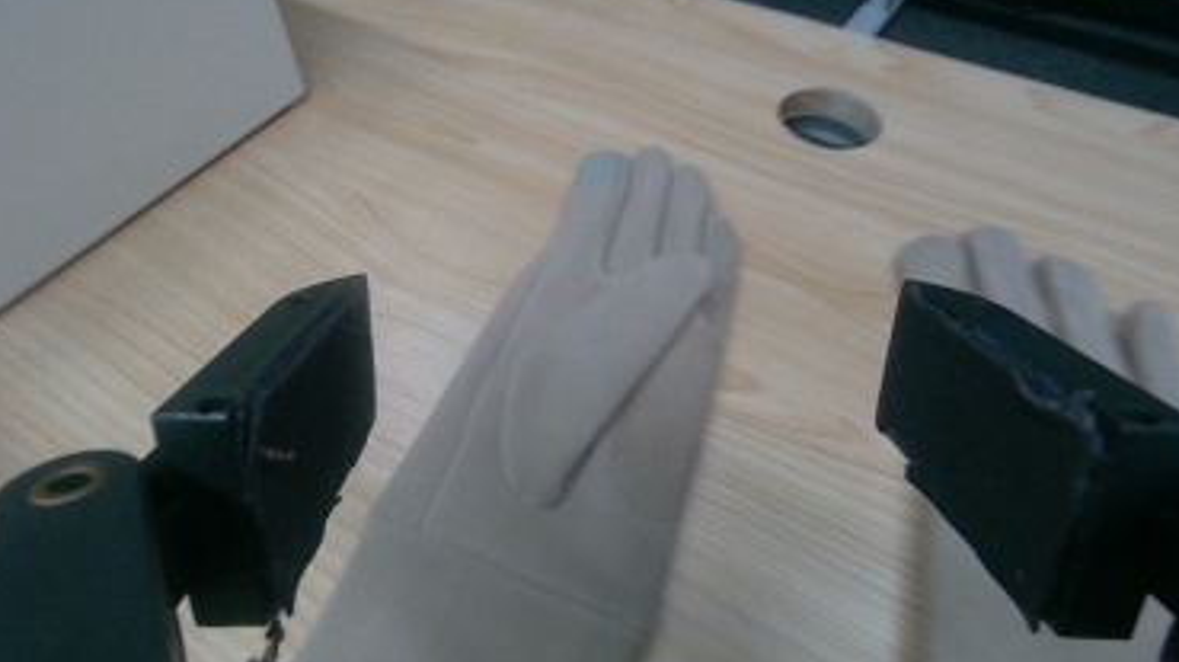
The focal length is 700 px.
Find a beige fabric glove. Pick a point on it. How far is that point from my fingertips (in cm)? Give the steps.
Where the fingertips would meet: pixel (612, 327), depth ≈ 11.2 cm
Beige fabric glove: pixel (506, 574), depth ≈ 20.5 cm
Forward = object depth − fingertip depth = 20.5 − 11.2 = 9.3 cm
Right of the fingertips ≈ -2.4 cm
Down from the fingertips ≈ 7.8 cm
Straight-line distance = √(forward² + right² + down²) = √(9.3² + (-2.4)² + 7.8²) = 12.4 cm
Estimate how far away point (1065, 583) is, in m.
0.07
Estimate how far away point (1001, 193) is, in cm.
30.7
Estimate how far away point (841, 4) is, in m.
1.58
